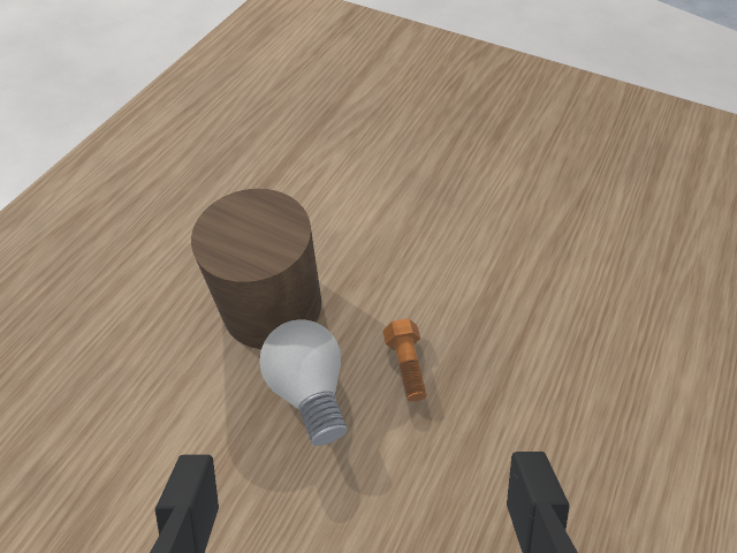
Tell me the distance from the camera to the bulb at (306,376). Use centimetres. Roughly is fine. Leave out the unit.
20

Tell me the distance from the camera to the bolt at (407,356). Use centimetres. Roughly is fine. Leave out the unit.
22

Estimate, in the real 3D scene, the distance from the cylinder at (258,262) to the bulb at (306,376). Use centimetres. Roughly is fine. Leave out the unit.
4

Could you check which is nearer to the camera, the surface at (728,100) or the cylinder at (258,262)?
cylinder at (258,262)

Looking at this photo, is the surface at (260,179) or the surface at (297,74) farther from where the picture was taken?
surface at (297,74)

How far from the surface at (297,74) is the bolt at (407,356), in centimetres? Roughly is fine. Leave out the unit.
20

